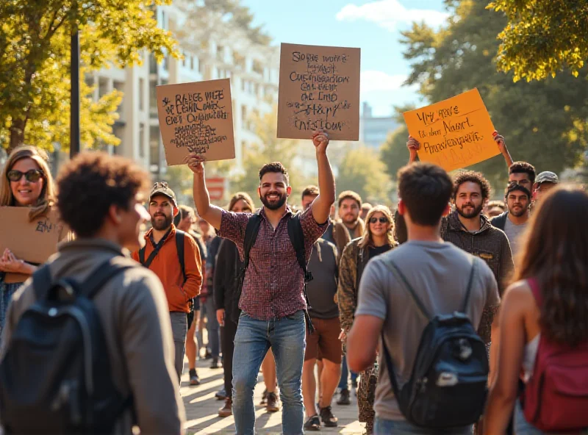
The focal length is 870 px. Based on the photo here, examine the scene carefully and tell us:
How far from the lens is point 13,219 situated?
525 centimetres

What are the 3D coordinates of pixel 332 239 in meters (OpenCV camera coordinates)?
(0.47, 0.27, 10.66)

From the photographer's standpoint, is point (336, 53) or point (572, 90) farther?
point (572, 90)

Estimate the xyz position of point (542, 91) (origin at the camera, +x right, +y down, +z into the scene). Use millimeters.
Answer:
(8559, -4349, 30000)

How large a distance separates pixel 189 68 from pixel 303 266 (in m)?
60.0

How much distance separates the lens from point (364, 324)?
3531mm

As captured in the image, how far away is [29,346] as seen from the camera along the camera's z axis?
9.11ft

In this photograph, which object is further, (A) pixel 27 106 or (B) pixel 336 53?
(A) pixel 27 106

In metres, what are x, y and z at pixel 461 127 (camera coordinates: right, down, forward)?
(1.52, -0.81, 7.87)

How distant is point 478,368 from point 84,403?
1.56 meters

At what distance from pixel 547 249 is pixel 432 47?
33.2m

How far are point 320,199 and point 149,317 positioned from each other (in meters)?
3.48

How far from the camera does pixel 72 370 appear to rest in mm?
2748

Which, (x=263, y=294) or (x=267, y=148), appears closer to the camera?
(x=263, y=294)

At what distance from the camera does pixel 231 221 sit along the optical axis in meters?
6.64

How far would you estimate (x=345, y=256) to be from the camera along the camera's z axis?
822 cm

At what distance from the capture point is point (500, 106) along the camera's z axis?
30016 millimetres

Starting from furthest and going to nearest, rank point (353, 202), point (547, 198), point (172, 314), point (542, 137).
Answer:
point (542, 137)
point (353, 202)
point (172, 314)
point (547, 198)

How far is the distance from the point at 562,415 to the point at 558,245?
0.63m

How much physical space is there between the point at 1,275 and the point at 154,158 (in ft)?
170

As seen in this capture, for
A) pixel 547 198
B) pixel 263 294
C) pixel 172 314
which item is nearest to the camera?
pixel 547 198

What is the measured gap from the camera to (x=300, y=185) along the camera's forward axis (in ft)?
225

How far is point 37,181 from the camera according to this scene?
5.23 m
